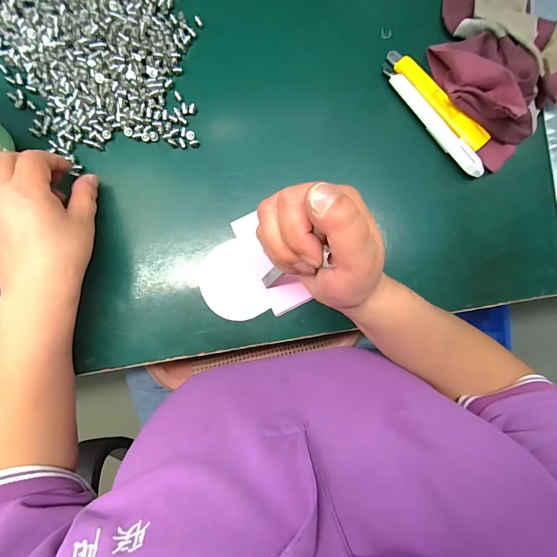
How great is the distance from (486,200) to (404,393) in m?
0.210

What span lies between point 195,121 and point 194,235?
0.112 meters

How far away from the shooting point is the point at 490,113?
0.993ft

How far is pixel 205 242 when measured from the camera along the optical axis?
316 mm

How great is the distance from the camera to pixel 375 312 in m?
0.227

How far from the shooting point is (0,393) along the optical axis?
0.246 metres

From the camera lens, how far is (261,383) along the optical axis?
0.861 feet

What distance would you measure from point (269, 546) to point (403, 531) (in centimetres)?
7.0

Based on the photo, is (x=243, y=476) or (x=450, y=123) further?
(x=450, y=123)

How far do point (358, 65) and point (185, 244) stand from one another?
0.245 meters

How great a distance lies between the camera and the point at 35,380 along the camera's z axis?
0.254 metres

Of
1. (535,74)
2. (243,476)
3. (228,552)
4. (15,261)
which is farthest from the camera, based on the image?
(535,74)

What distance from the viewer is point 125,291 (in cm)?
31.1

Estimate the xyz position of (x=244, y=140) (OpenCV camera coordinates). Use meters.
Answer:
(-0.034, -0.137, 0.324)

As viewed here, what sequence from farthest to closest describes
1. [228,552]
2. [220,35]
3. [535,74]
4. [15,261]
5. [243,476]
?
[220,35] > [535,74] > [15,261] > [243,476] > [228,552]

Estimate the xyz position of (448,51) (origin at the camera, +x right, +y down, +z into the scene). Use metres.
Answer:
(0.157, -0.209, 0.302)

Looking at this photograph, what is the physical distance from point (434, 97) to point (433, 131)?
0.031 m

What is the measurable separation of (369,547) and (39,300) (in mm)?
268

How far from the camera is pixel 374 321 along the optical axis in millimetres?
231

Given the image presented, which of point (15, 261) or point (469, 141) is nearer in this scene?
point (15, 261)

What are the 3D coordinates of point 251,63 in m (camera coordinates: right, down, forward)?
(-0.027, -0.214, 0.325)

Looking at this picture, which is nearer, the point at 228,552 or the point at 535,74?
the point at 228,552

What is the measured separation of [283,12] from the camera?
0.321 meters
